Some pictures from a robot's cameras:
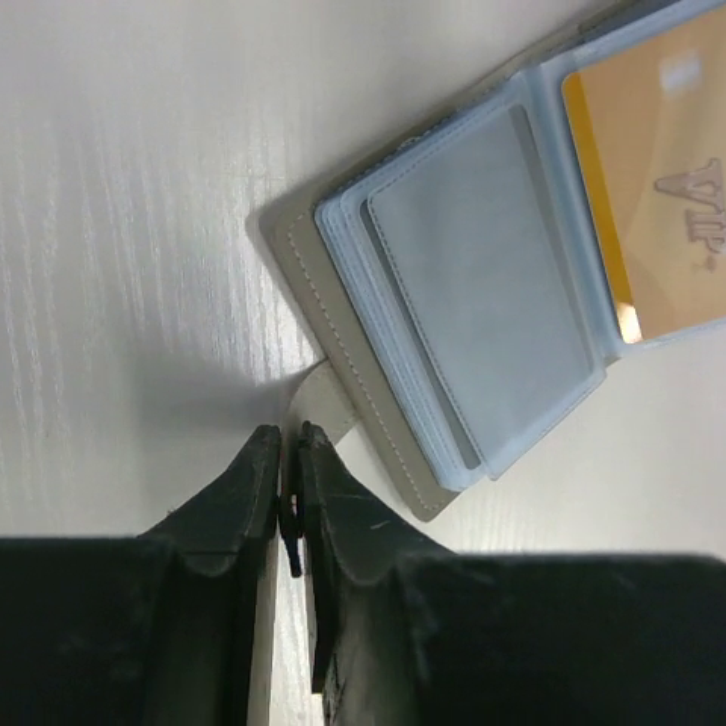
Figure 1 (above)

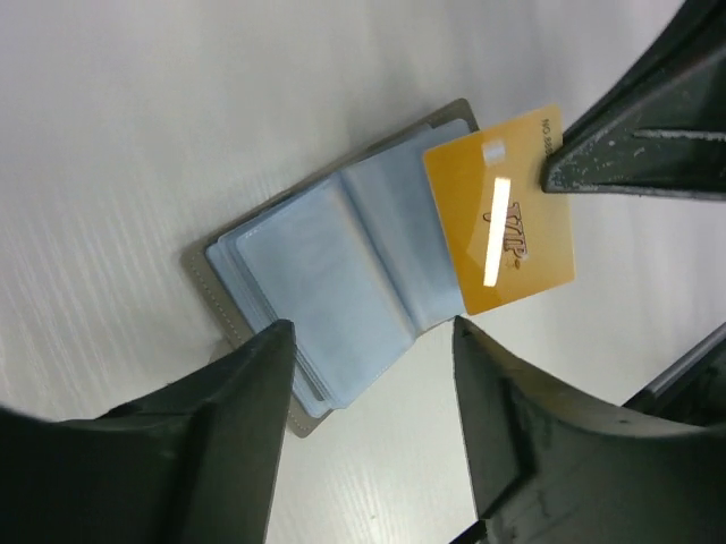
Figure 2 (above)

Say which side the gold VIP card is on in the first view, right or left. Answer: Right
